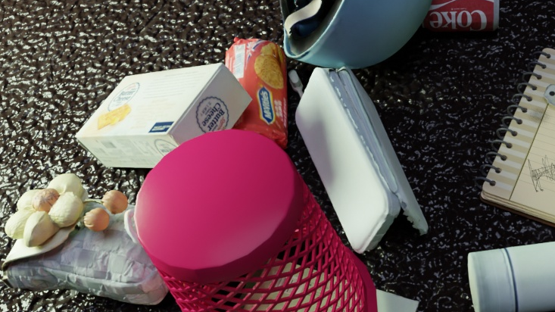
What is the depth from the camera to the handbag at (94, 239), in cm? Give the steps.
Edges: (2, 269), (157, 269)
Actual size across the view ~ 16.0 cm
Apparent size = 157 - 2 = 155 px
Focal length ~ 690 px
Depth = focal length * actual size / apparent size = 690 * 16.0 / 155 = 71.2 cm
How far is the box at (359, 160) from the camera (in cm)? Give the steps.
Edges: (293, 71), (372, 249)
Actual size across the view ~ 21.4 cm
Apparent size = sqrt((372 - 293)**2 + (249 - 71)**2) = 195 px
Depth = focal length * actual size / apparent size = 690 * 21.4 / 195 = 75.7 cm
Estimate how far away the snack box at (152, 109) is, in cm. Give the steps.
Edges: (85, 148), (232, 74)
Actual size across the view ~ 18.8 cm
Apparent size = sqrt((232 - 85)**2 + (148 - 74)**2) = 165 px
Depth = focal length * actual size / apparent size = 690 * 18.8 / 165 = 78.6 cm
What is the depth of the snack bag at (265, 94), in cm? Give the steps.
Edges: (236, 38), (283, 147)
Actual size across the view ~ 14.4 cm
Apparent size = sqrt((283 - 236)**2 + (147 - 38)**2) = 119 px
Depth = focal length * actual size / apparent size = 690 * 14.4 / 119 = 83.5 cm
